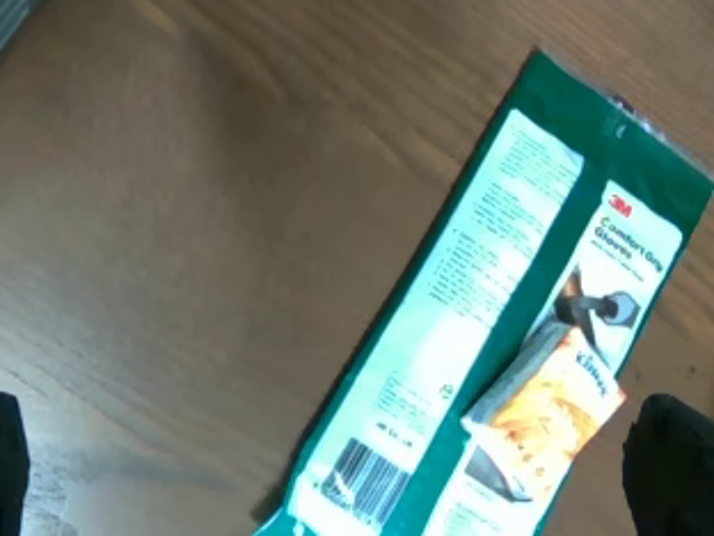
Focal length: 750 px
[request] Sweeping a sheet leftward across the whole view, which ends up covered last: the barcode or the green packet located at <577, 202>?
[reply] The barcode.
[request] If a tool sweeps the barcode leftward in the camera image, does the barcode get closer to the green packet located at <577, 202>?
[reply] No.
